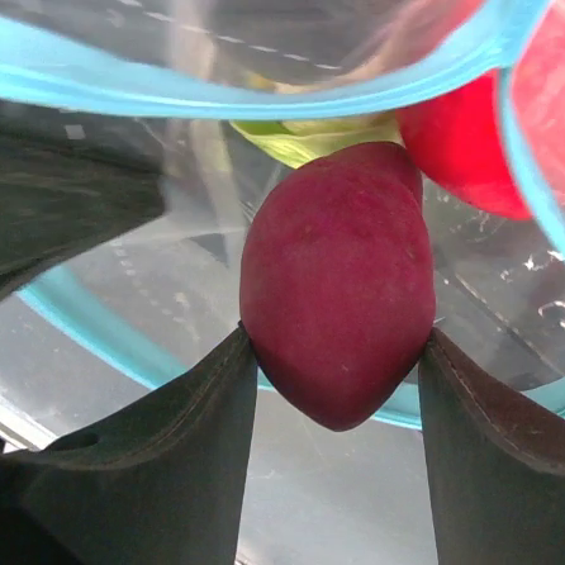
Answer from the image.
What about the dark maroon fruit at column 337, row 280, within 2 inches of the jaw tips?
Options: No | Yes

Yes

